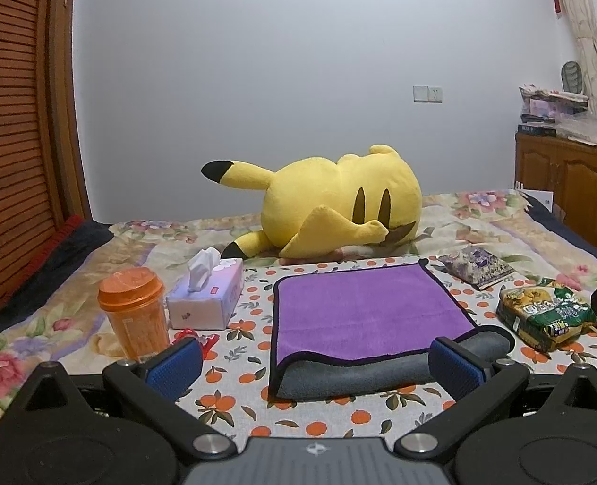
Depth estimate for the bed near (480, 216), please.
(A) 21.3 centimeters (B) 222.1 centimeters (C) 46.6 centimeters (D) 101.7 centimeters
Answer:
D
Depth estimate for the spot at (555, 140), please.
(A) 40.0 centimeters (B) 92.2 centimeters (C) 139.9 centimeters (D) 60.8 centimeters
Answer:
C
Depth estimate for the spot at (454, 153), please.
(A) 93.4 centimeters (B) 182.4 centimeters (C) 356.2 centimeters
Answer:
B
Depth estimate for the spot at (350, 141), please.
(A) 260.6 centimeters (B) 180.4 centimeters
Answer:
B
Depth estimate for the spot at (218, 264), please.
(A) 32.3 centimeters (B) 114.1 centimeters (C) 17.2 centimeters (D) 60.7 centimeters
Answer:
D
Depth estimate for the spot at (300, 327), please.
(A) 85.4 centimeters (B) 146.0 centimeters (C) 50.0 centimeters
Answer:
C
